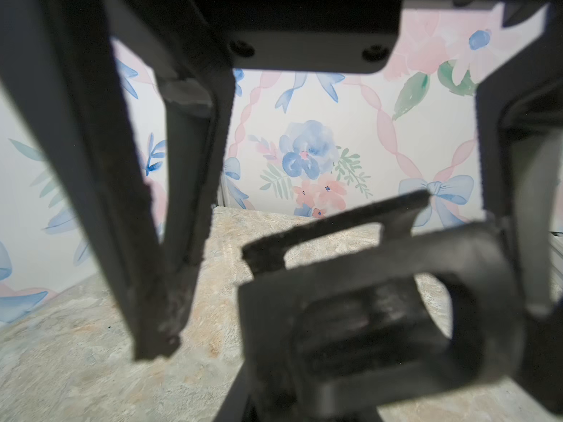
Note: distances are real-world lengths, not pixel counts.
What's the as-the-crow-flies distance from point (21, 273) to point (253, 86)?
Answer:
about 53.9 cm
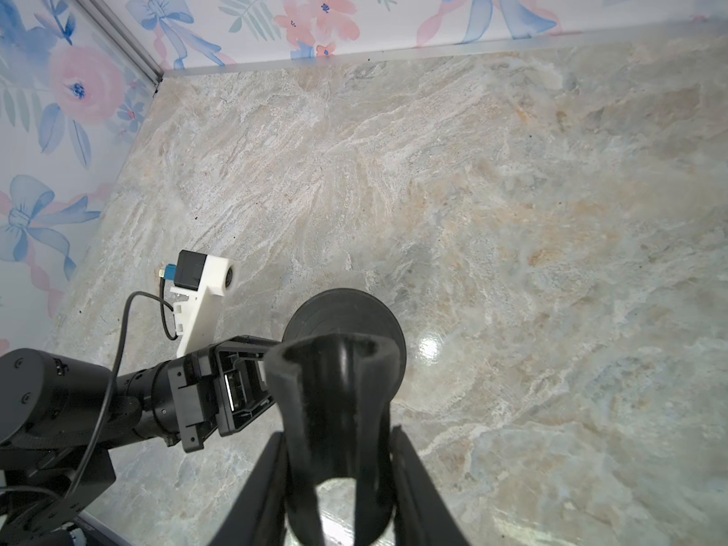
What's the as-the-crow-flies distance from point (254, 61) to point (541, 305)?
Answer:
about 63.3 cm
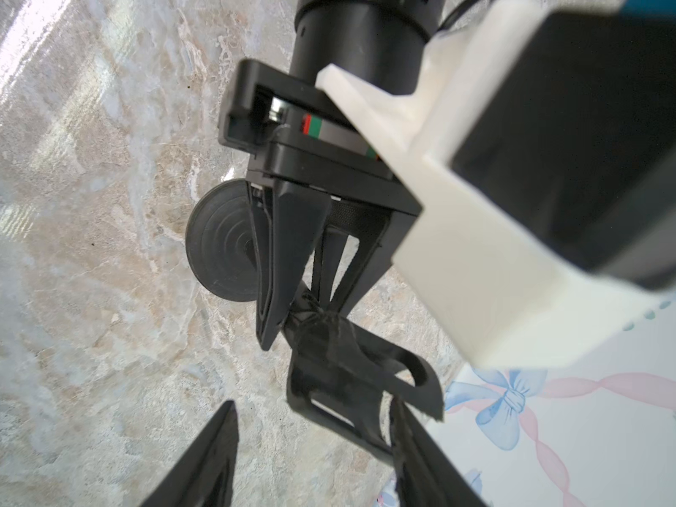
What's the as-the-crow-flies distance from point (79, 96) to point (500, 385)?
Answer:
about 64.1 cm
